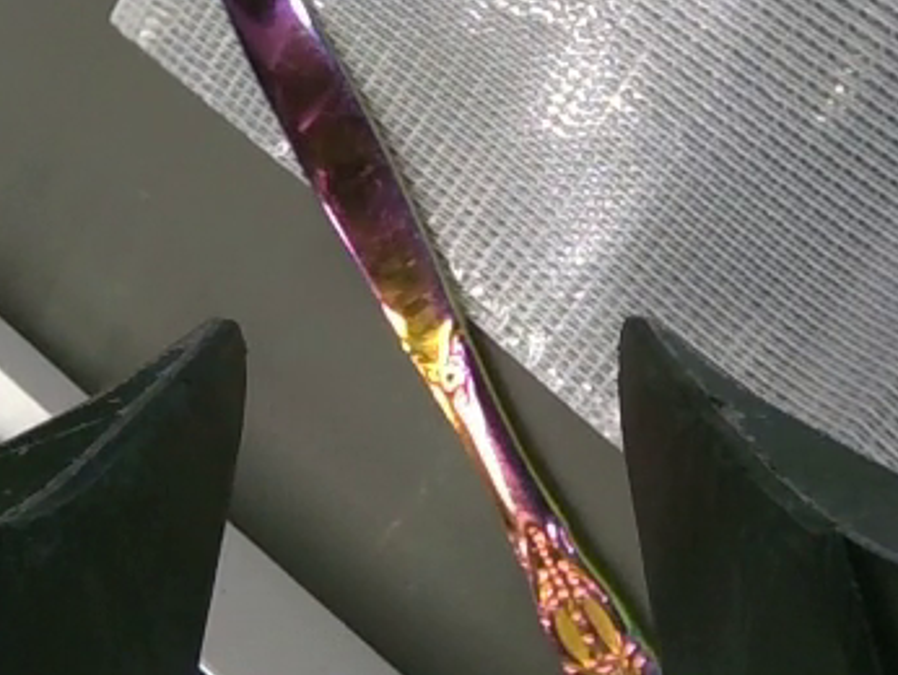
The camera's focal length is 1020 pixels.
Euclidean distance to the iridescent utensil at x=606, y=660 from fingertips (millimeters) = 94
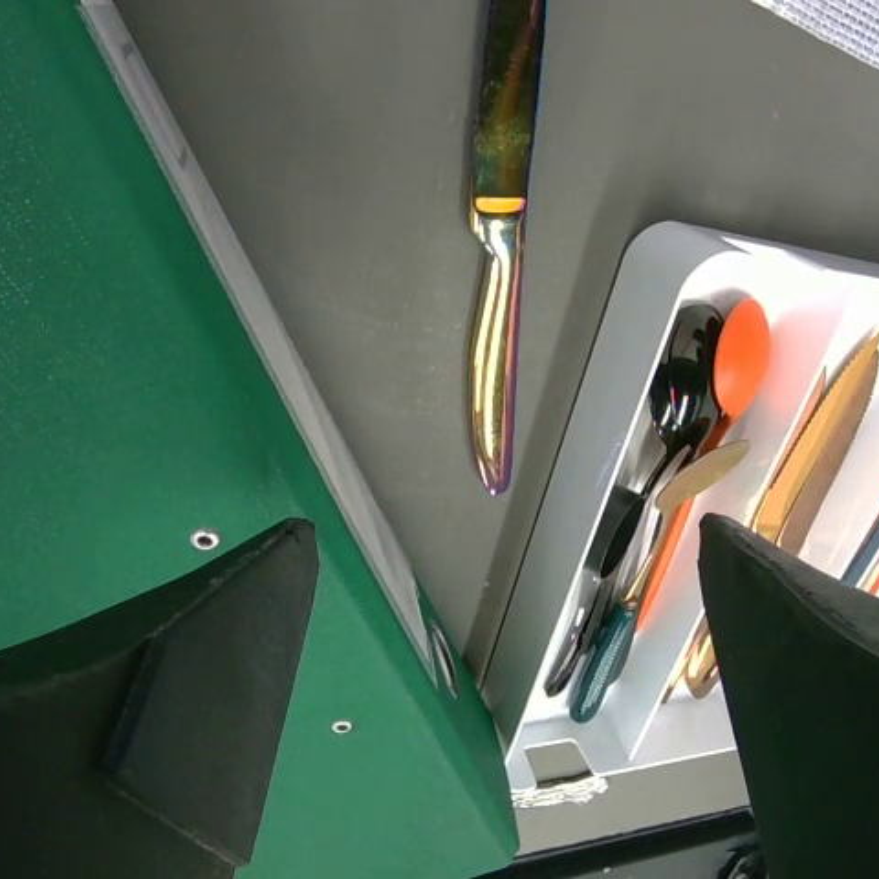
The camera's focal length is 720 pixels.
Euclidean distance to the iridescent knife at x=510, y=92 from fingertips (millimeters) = 131
